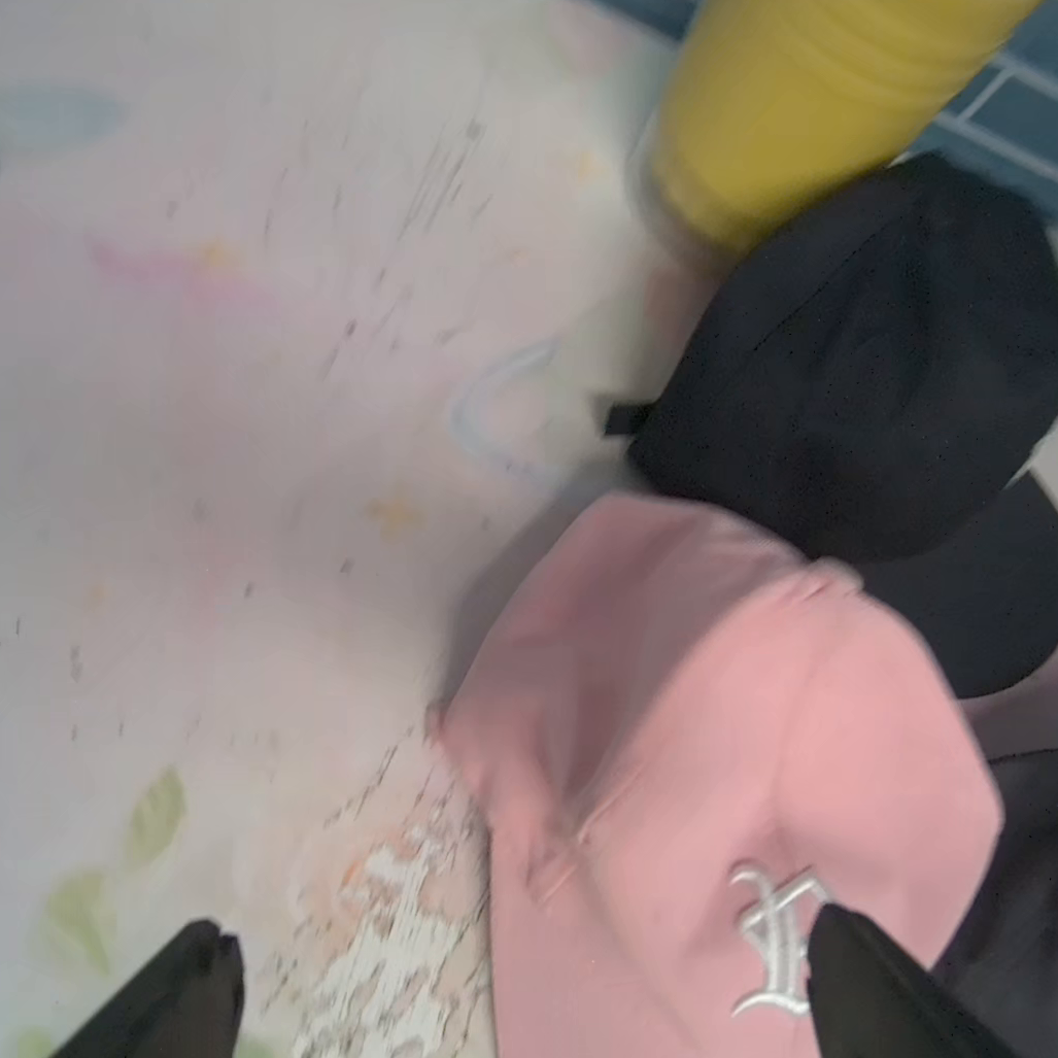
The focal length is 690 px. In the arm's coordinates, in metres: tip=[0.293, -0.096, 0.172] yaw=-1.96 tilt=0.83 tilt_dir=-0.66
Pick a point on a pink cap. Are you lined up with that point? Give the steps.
Pink cap: pixel (681, 728)
Spot straight below the gripper: (389, 834)
Offset right in the picture ≈ 0.079 m
Offset up in the picture ≈ 0.031 m
Picture right, in the arm's axes = (cos(yaw), sin(yaw)) = (cos(-1.96), sin(-1.96)) = (-0.379, -0.925)
Picture up, in the arm's axes = (-sin(yaw), cos(yaw)) = (0.925, -0.379)
Move = offset right × picture right + offset up × picture up = 0.079 × (-0.379, -0.925) + 0.031 × (0.925, -0.379) = (-0.001, -0.085) m
Goal = tip + move = (0.293, -0.096) + (-0.001, -0.085) = (0.292, -0.181) m
Distance to move = √((-0.001)² + (-0.085)²) = 0.085 m
Lined up (within 0.02 m)? 0.085 ≥ 0.02, so no
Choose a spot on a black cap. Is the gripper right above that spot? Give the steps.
Black cap: pixel (861, 352)
Spot straight below the gripper: (389, 834)
Offset right in the picture ≈ 0.151 m
Offset up in the picture ≈ 0.156 m
Picture right, in the arm's axes = (cos(yaw), sin(yaw)) = (cos(-1.96), sin(-1.96)) = (-0.379, -0.925)
Picture up, in the arm's axes = (-sin(yaw), cos(yaw)) = (0.925, -0.379)
Move = offset right × picture right + offset up × picture up = 0.151 × (-0.379, -0.925) + 0.156 × (0.925, -0.379) = (0.087, -0.199) m
Goal = tip + move = (0.293, -0.096) + (0.087, -0.199) = (0.380, -0.295) m
Distance to move = √(0.087² + (-0.199)²) = 0.217 m
Lined up (within 0.02 m)? 0.217 ≥ 0.02, so no
